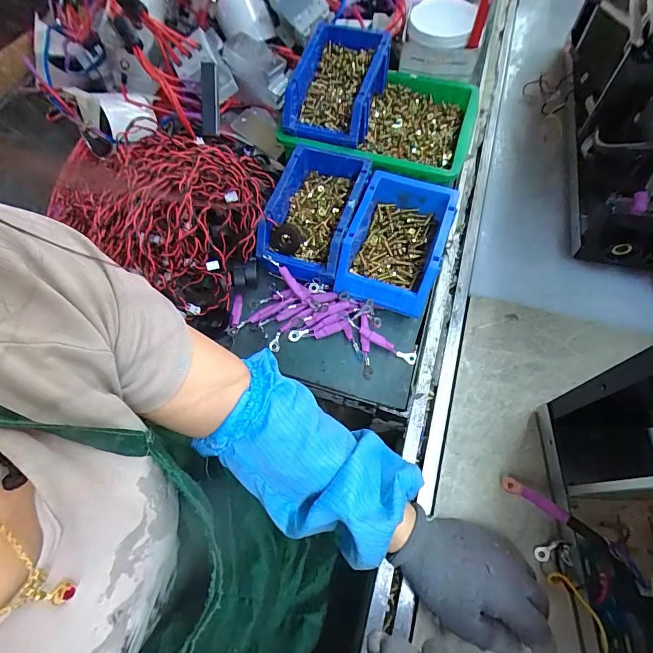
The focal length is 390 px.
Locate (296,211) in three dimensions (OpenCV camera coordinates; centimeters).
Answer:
(-3.9, -14.7, 49.7)

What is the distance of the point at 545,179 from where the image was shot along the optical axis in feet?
1.901

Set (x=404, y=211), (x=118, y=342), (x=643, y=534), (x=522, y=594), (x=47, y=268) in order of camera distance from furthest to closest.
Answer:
(x=404, y=211)
(x=643, y=534)
(x=522, y=594)
(x=118, y=342)
(x=47, y=268)

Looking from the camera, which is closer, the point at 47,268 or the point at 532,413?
the point at 47,268

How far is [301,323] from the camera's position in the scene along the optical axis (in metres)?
0.460

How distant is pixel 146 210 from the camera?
0.391 meters

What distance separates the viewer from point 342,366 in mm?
448

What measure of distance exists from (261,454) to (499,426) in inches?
10.44

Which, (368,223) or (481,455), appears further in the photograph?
(368,223)

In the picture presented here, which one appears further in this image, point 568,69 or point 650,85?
point 568,69

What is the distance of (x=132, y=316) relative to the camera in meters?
0.250

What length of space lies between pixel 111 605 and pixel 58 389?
13.0cm

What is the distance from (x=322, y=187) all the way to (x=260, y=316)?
19.3 cm

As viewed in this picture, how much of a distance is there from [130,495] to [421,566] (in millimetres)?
244

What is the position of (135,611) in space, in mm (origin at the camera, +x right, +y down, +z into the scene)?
(-116, 174, 236)

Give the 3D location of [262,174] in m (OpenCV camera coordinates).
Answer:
(-0.079, -0.188, 0.478)

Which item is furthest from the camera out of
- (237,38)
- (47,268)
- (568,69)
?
(568,69)

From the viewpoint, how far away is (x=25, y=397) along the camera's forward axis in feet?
0.628

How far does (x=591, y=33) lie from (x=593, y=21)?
0.016 metres

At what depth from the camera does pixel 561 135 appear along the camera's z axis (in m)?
0.607

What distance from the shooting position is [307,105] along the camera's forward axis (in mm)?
515

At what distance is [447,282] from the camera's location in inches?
20.47

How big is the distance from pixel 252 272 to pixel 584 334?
41.4 centimetres
